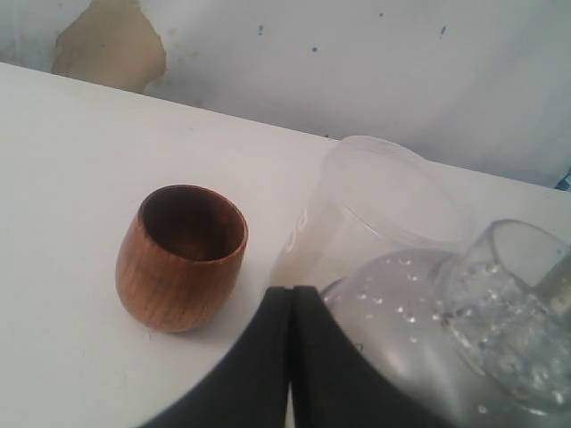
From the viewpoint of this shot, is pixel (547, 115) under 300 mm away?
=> no
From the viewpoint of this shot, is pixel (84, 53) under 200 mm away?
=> no
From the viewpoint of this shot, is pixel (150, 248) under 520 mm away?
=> yes
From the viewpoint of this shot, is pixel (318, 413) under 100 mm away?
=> yes
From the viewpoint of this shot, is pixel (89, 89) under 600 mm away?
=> yes
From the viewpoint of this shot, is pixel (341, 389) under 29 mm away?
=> no
